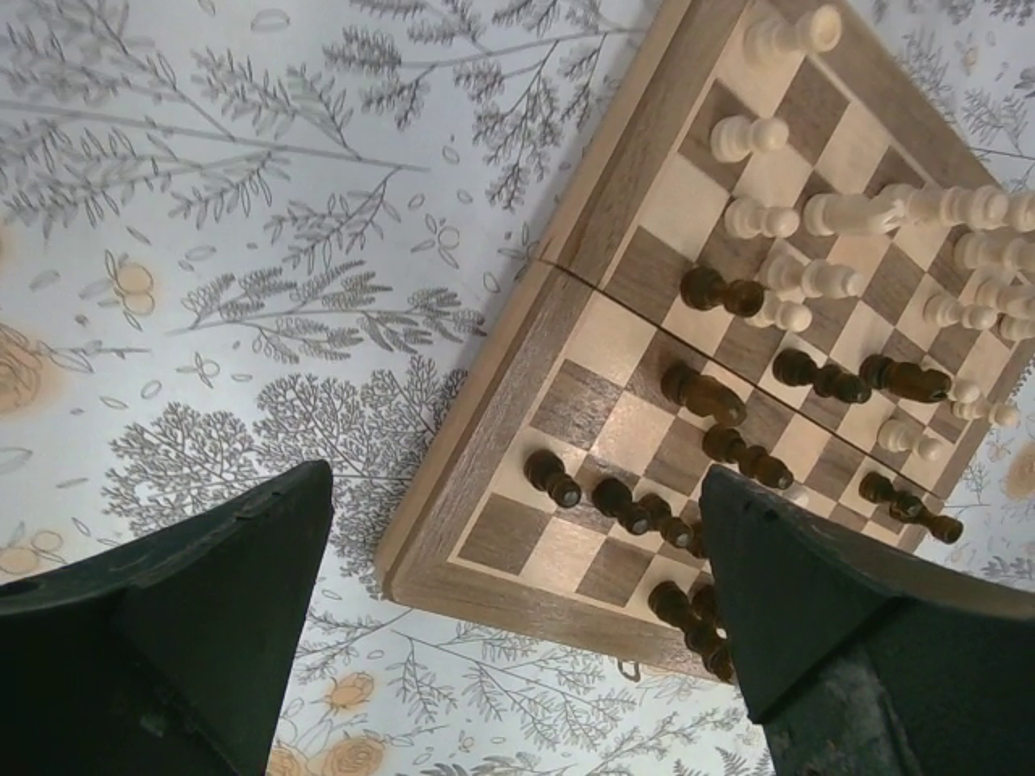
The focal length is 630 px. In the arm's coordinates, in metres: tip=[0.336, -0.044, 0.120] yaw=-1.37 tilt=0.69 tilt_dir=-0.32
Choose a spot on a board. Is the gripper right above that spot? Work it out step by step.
Board: pixel (476, 548)
Spot straight below the gripper: (408, 369)
Gap right in the image ≈ 0.019 m
Gap up in the image ≈ -0.070 m
Image right, in the arm's axes = (cos(yaw), sin(yaw)) = (cos(-1.37), sin(-1.37)) = (0.199, -0.980)
Image up, in the arm's axes = (-sin(yaw), cos(yaw)) = (0.980, 0.199)
Move = gap right × image right + gap up × image up = 0.019 × (0.199, -0.980) + (-0.070) × (0.980, 0.199) = (-0.065, -0.033) m
New position = tip + move = (0.336, -0.044) + (-0.065, -0.033) = (0.271, -0.077) m
Length of the move = √((-0.065)² + (-0.033)²) = 0.073 m
Lined up (within 0.02 m)? 0.073 ≥ 0.02, so no
